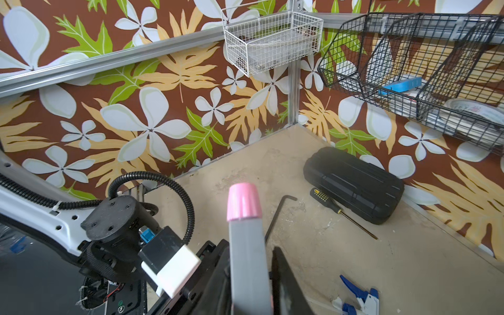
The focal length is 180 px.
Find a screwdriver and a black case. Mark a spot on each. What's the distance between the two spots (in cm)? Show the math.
Screwdriver: at (321, 197), depth ≈ 52.3 cm
Black case: at (354, 182), depth ≈ 48.9 cm
Offset across the image ≈ 9.2 cm
Depth offset = 52.3 − 48.9 = 3.4 cm
Total distance = √(offset across the image² + depth offset²) = √(9.2² + 3.4²) = 9.8 cm
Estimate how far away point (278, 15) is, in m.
0.59
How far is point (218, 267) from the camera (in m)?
0.08
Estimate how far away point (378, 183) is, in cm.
47.6
